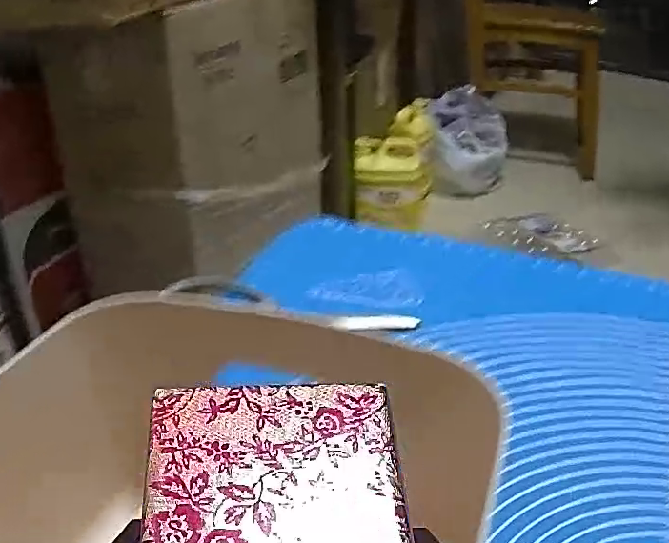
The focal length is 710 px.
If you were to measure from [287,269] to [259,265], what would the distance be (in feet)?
0.08

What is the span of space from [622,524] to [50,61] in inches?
37.16

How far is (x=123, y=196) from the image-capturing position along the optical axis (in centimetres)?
101.3

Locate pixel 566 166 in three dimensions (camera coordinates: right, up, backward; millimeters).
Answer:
(684, 325, -2021)

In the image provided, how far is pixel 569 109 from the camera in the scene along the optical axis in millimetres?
2472

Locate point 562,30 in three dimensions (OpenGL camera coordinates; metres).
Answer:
(0.615, 0.663, -1.784)

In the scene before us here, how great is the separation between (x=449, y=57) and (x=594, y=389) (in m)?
1.65

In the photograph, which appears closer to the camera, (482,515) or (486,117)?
(482,515)

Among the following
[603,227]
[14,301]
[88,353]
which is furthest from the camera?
[603,227]

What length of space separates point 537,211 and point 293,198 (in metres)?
0.77

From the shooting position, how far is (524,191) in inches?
72.65

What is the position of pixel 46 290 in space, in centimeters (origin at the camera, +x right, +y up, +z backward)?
(-48.1, -2.2, -112.7)

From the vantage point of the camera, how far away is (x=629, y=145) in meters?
2.19

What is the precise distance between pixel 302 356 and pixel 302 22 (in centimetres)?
94.8

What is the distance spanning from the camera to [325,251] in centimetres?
60.3

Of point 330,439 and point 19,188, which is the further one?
point 19,188

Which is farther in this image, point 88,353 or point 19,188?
point 19,188

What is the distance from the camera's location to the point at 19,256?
1.06m

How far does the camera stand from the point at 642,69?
291.6 cm

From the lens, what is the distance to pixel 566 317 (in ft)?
1.67

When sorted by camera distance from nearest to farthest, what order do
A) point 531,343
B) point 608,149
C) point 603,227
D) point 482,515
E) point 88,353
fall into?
point 482,515
point 88,353
point 531,343
point 603,227
point 608,149

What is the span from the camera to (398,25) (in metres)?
1.67

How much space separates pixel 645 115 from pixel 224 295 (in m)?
2.39
